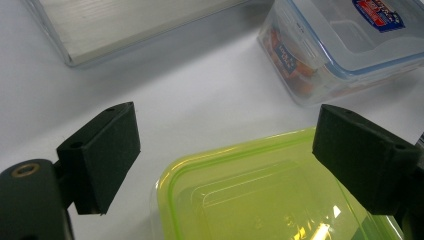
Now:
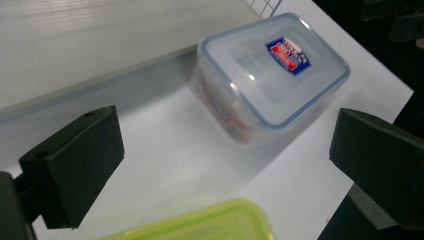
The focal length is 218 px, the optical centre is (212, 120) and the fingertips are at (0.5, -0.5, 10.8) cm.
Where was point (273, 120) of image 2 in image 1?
[346, 66]
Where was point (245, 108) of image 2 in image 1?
[314, 47]
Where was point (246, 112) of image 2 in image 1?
[315, 52]
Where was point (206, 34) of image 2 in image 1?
out of view
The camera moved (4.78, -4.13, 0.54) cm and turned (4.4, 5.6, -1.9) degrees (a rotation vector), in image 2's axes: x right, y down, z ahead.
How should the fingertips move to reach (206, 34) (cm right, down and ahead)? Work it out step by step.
Match in image 1: out of view, so can't triangulate
Estimated depth ≈ 31.1 cm
Right of the camera = (x − centre x) × depth / focal length = (206 − 212) × 31.1 / 218 = -0.9 cm
Down from the camera = (y − centre y) × depth / focal length = (34 − 120) × 31.1 / 218 = -12.3 cm
From the fingertips = (right, down, depth) − fingertips = (-0.9, -12.3, 31.1) − (0.5, -0.5, 10.8) = (-1.4, -11.8, 20.3) cm
If I closed now, would that point be between the fingertips? no
